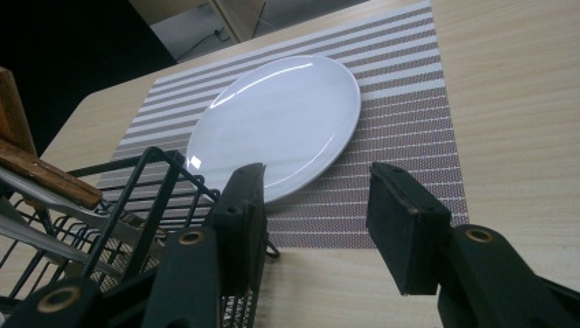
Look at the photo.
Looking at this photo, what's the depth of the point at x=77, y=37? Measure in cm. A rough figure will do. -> 124 centimetres
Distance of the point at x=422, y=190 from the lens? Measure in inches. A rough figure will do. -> 3 inches
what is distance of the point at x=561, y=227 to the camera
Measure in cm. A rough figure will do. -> 18 centimetres
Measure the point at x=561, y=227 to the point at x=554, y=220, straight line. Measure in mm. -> 5 millimetres
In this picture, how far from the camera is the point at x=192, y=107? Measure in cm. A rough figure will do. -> 43 centimetres
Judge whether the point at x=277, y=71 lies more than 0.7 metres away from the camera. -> nope
